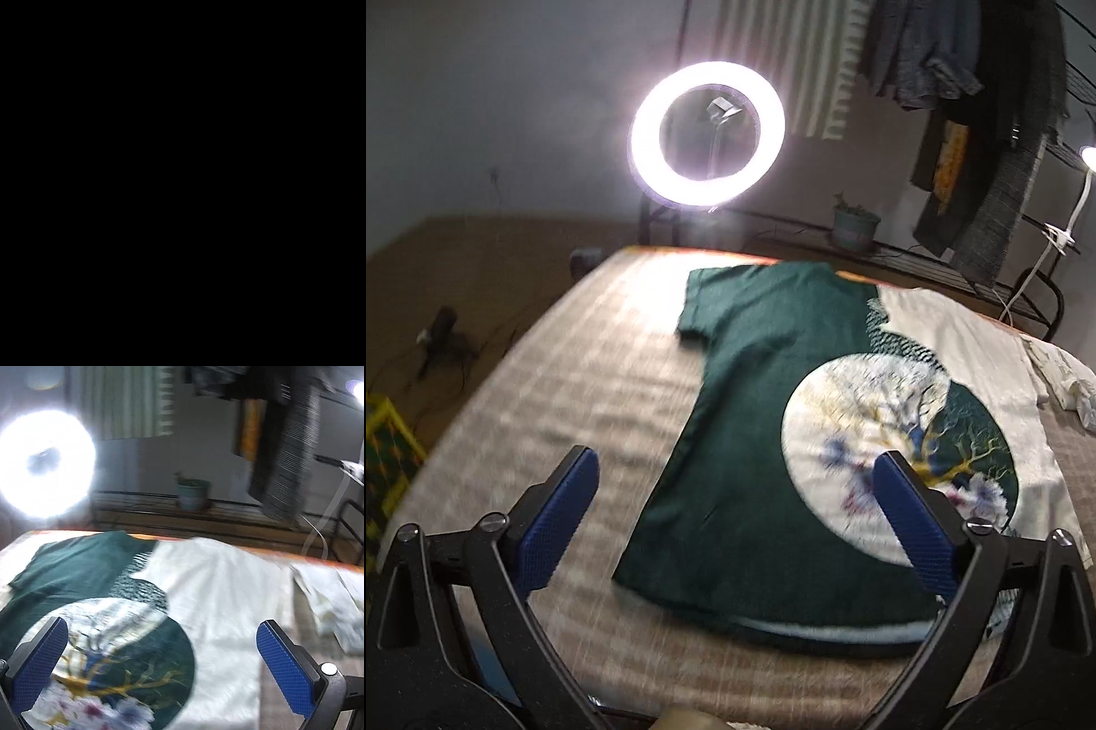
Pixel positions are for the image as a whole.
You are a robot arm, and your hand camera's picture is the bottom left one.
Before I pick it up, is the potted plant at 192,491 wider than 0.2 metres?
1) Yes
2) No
2)

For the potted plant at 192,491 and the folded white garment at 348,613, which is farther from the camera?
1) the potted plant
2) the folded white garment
1)

